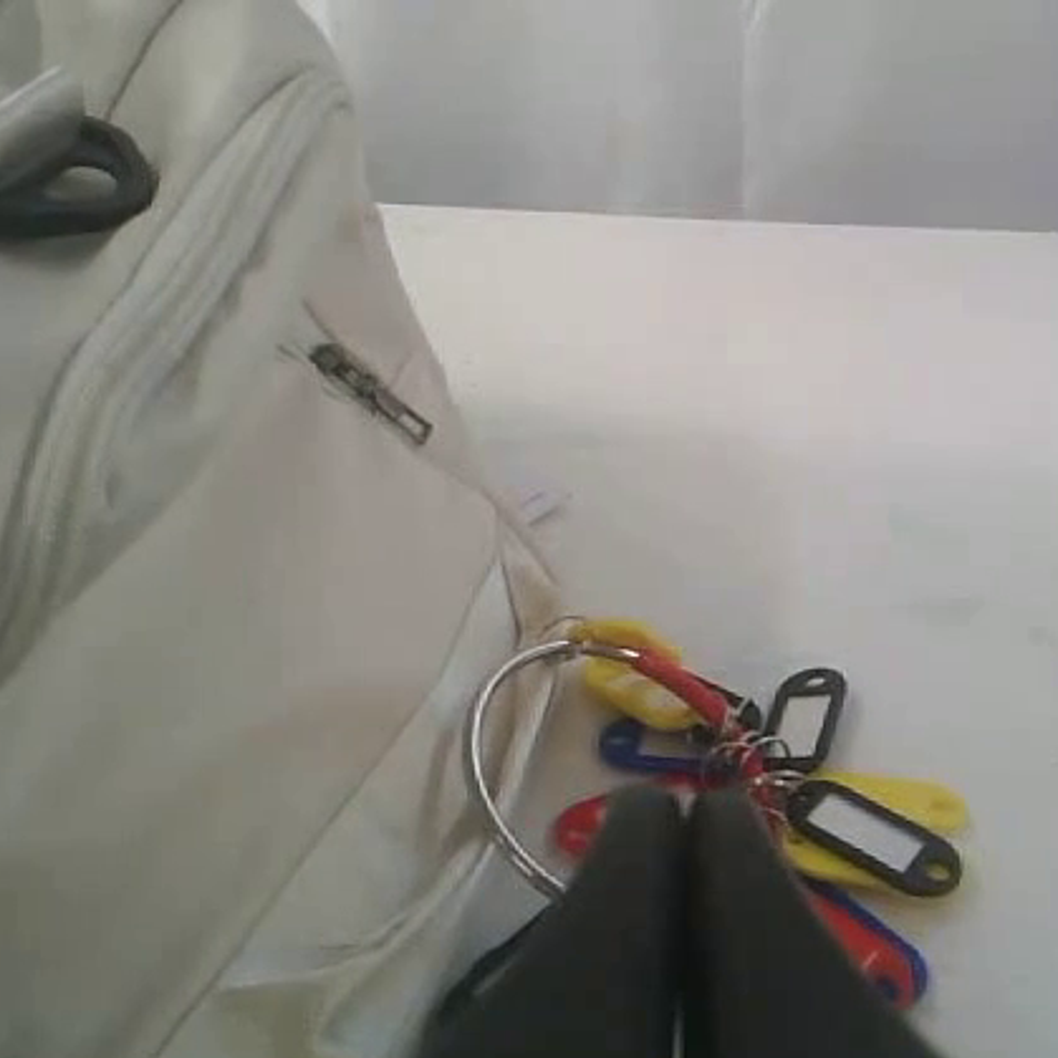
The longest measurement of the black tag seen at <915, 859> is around 4.8 cm.
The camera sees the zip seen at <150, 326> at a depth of 21.6 cm.
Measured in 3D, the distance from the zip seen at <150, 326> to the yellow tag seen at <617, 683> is 18.5 cm.
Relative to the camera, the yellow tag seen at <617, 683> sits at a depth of 36.8 cm.
